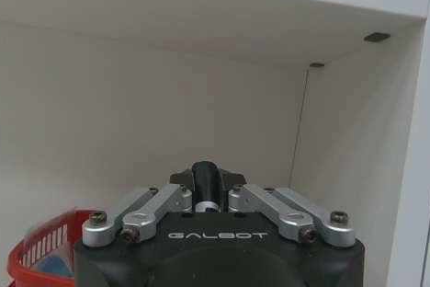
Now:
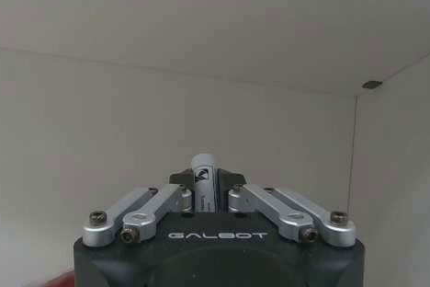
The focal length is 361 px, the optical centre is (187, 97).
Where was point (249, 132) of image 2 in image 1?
[216, 100]
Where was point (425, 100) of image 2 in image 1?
[345, 89]
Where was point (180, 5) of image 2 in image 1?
[151, 10]
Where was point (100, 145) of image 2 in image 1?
[89, 109]
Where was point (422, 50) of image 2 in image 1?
[346, 49]
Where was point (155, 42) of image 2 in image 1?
[134, 29]
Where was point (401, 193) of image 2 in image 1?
[324, 157]
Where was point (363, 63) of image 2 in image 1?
[305, 53]
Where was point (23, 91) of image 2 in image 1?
[18, 61]
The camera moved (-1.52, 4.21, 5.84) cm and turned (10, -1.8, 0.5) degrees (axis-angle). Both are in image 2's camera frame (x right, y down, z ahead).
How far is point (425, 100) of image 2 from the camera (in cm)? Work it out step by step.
In image 1: (345, 89)
Lens distortion: small
With the camera's turn undone = (345, 89) rotated by (-10, 1.8, -0.5) degrees = (361, 151)
Parallax in x = 361 - 425 = -64 px
Pixels from centre = 361 - 187 = 174 px
Depth = (focal length * move right - pixels from centre * move ahead) / parallax = (361 * (-1.52) - 174 * 5.84) / (-64) = (-548.72 - 1016.16) / (-64) = -1564.88 / (-64) = 24.5 cm
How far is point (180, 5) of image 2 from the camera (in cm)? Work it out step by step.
In image 1: (151, 10)
Lens distortion: small
With the camera's turn undone = (151, 10) rotated by (-10, 1.8, -0.5) degrees = (163, 75)
Parallax in y = 75 - 5 = 70 px
Pixels from centre = 75 - 97 = -22 px
Depth = (focal length * move down - pixels from centre * move ahead) / parallax = (361 * 4.21 - (-22) * 5.84) / 70 = (1519.81 - (-128.48)) / 70 = 1648.29 / 70 = 23.5 cm
